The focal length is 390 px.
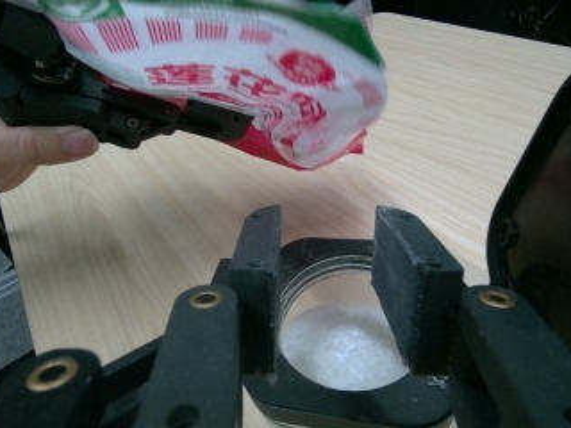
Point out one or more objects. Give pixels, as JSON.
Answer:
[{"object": "open jar", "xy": [338, 339]}]

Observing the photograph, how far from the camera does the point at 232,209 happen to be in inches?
12.70

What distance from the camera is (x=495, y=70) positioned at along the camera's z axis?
0.43m

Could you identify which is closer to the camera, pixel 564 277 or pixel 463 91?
pixel 564 277

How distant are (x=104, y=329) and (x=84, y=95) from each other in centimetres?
14.8

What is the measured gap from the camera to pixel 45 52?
0.17 meters

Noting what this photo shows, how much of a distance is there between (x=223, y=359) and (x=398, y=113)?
37.9cm

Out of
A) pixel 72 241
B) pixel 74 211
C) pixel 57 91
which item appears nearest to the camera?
pixel 57 91

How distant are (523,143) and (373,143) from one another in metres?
0.13

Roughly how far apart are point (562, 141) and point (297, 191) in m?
0.23

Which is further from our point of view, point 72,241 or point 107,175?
point 107,175

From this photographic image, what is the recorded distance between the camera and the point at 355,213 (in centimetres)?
29.6

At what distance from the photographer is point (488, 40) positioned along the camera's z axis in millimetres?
486

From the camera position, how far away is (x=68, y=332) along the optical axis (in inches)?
10.12

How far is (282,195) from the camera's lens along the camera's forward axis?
0.33m

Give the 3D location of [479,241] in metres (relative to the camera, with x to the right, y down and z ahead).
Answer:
(0.130, 0.019, 0.257)

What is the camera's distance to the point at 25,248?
32.7cm

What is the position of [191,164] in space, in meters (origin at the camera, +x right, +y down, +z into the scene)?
(-0.091, -0.048, 0.380)
